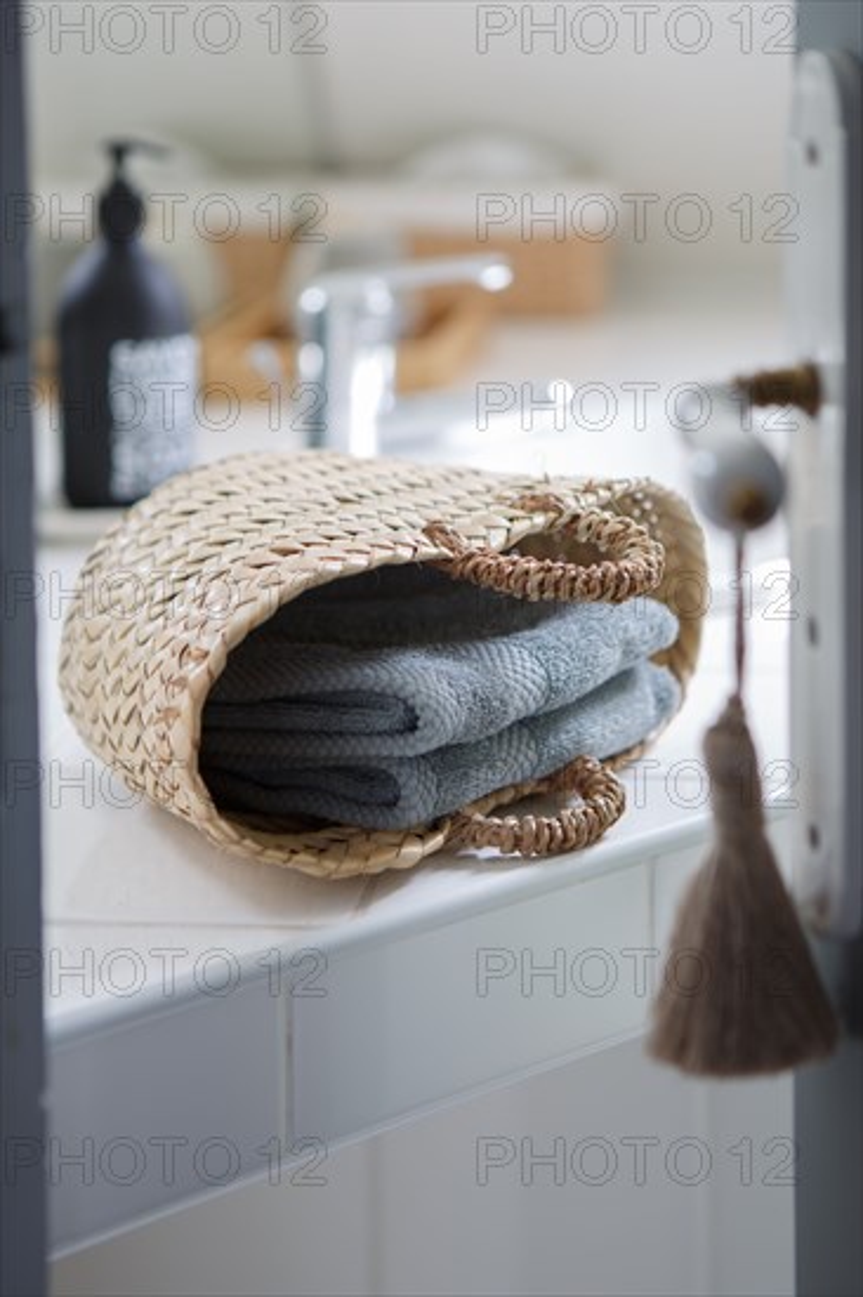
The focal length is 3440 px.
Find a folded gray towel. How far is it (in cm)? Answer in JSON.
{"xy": [451, 762], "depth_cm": 152.9}
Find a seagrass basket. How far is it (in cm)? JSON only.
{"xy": [333, 536], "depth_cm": 152.7}
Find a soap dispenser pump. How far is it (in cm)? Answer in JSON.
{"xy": [123, 357], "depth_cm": 221.0}
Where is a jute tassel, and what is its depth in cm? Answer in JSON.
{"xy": [739, 935], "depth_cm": 130.2}
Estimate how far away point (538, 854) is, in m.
1.540
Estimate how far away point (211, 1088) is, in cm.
143.4
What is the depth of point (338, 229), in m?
2.891
